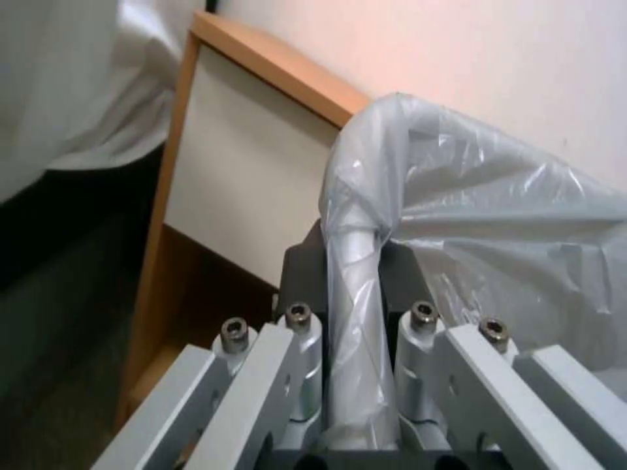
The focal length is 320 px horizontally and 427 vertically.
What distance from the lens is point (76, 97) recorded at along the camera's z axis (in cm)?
25.5

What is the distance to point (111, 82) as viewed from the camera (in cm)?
28.5

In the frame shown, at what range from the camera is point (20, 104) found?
0.21 m

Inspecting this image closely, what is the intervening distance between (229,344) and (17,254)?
338mm

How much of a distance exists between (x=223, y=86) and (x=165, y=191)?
0.10m

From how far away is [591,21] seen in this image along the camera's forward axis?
1.699 feet

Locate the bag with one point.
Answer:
[355,307]

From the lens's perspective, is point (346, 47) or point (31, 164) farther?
point (346, 47)

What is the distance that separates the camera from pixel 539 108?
56.0 cm

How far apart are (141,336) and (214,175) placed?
0.643ft

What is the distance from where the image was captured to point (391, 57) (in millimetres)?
556

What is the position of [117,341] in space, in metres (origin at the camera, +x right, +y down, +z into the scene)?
(-0.335, 0.134, 0.538)

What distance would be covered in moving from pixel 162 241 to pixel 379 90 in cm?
41.5

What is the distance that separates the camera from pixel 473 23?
0.53 meters

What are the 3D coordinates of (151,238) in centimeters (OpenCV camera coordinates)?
(-17.4, 0.2, 33.9)

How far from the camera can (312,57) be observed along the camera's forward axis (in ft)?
1.85

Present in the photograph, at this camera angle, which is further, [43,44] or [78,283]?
[78,283]

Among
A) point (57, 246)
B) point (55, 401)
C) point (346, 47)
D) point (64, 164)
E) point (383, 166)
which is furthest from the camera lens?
point (346, 47)
